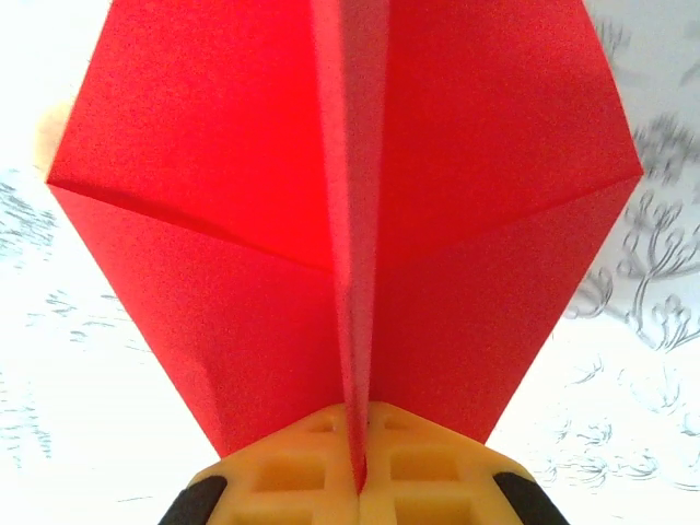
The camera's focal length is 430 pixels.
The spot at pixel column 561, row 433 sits 13.6 cm from the camera.
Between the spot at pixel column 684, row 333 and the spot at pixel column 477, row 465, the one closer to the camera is the spot at pixel column 477, row 465.
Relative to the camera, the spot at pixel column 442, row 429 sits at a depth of 7.7 cm.
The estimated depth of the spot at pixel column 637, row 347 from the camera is 12.8 cm.
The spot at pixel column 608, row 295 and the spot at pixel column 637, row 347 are 1.8 cm apart.
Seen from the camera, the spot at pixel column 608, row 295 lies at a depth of 12.8 cm.
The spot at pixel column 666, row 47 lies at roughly 11.7 cm from the camera.
